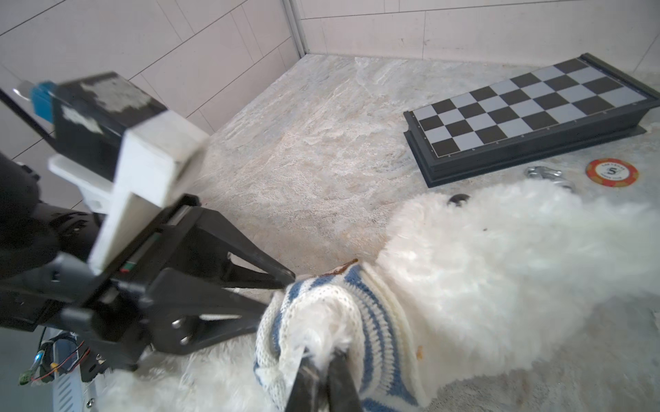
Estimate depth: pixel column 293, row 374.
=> about 8.3 centimetres
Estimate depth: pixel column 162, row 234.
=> about 14.9 centimetres
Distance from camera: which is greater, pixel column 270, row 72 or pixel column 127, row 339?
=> pixel column 270, row 72
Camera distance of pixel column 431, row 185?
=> about 32.7 centimetres
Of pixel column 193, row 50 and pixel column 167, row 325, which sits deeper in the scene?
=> pixel column 193, row 50
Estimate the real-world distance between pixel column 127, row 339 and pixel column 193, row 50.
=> about 68.5 centimetres
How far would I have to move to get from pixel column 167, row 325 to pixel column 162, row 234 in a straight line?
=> about 5.3 centimetres
